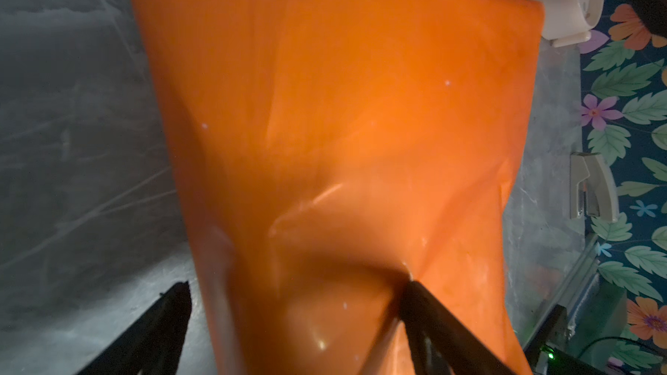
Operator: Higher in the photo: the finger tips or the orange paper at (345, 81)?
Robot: The orange paper at (345, 81).
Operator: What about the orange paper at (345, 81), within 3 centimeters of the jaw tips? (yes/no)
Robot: No.
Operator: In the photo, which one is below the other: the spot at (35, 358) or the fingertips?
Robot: The spot at (35, 358).
